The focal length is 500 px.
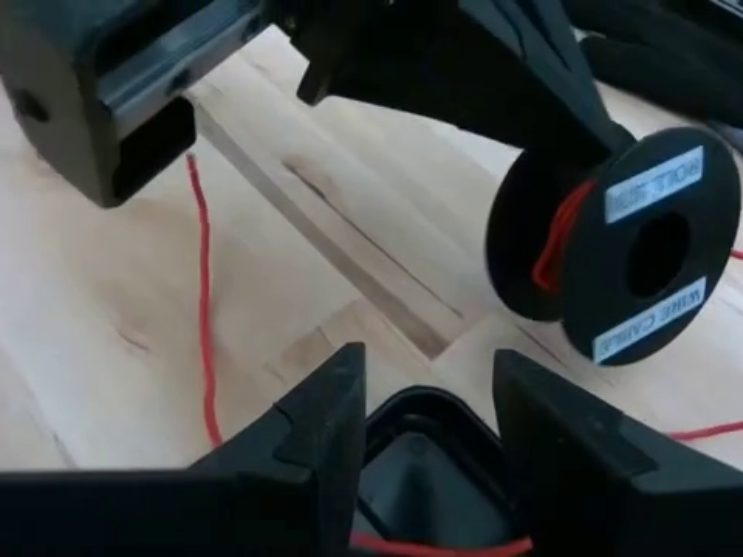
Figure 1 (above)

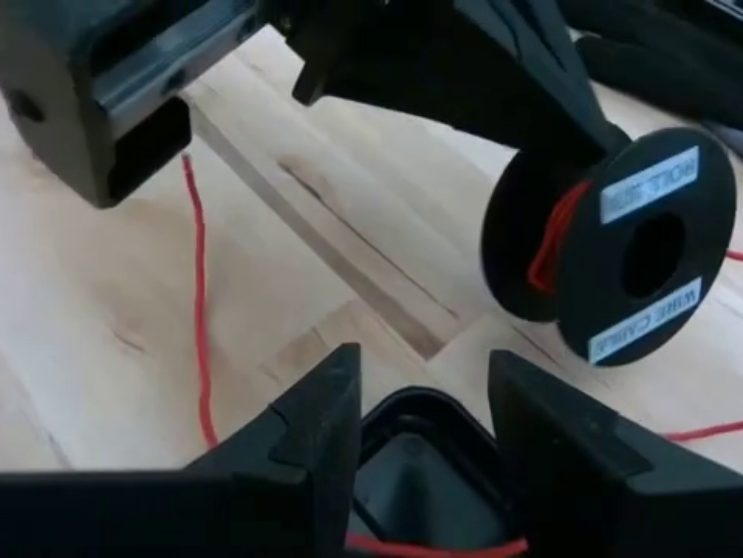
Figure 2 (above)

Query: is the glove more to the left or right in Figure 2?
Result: right
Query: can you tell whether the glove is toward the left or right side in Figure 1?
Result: right
